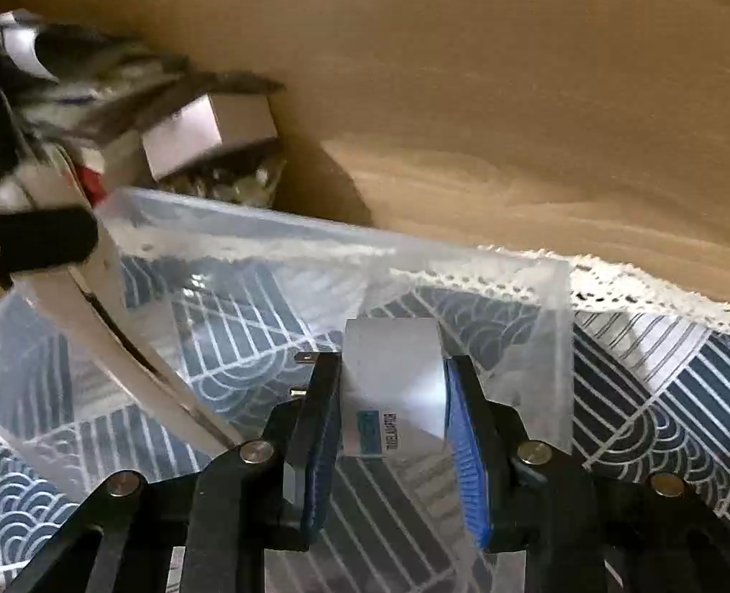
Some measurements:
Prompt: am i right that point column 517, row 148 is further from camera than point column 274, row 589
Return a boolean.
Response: True

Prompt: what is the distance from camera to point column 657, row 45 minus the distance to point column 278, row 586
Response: 1.1 inches

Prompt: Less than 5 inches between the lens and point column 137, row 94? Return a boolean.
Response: False

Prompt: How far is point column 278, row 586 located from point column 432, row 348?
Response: 4.9 inches

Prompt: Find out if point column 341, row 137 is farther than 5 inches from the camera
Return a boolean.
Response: True

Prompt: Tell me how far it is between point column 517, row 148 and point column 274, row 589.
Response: 11.0 inches

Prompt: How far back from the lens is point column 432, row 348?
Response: 4.6 inches

